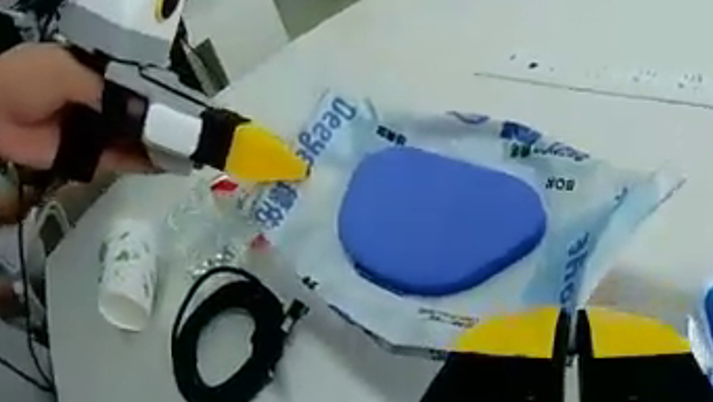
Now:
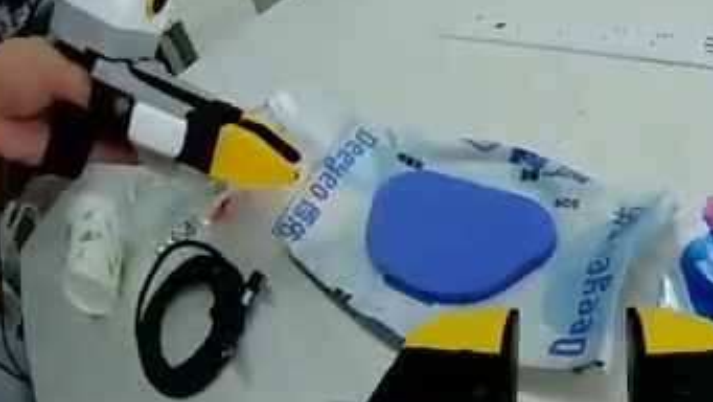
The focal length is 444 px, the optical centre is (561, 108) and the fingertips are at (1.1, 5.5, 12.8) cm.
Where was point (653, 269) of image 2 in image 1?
[680, 311]
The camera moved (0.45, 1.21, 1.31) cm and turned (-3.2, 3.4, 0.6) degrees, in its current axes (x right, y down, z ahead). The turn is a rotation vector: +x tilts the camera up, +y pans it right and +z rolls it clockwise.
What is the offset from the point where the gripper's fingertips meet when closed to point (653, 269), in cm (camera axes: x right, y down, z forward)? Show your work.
Match in image 1: (680, 311)
Lens distortion: too large to triangulate
Estimated depth ≈ 16.8 cm
Right of the camera ≈ 3.7 cm
Down from the camera ≈ 6.5 cm
Offset = (right, down, depth) - fingertips = (3.7, 6.5, 16.8) - (1.1, 5.5, 12.8) = (2.6, 1.0, 4.0) cm
Between the fingers? no
